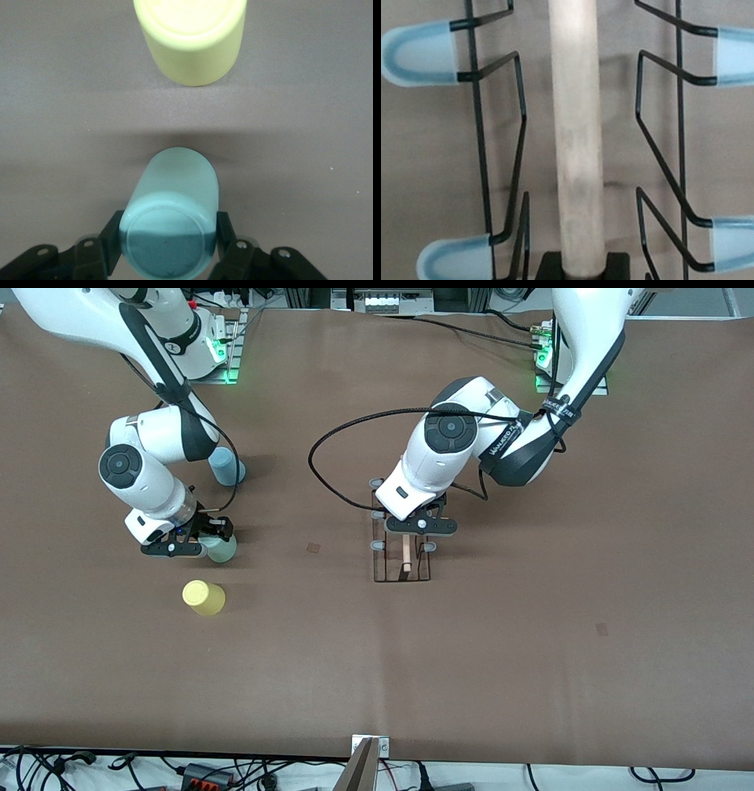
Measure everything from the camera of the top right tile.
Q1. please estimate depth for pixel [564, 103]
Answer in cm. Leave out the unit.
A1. 13.5

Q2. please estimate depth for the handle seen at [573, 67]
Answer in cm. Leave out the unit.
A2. 13.2

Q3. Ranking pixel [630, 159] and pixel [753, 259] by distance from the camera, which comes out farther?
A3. pixel [630, 159]

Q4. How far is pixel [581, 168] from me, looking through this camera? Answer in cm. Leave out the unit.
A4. 13.8

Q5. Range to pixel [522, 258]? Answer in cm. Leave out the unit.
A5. 35.0

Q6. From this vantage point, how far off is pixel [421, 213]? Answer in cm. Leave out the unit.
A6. 34.1

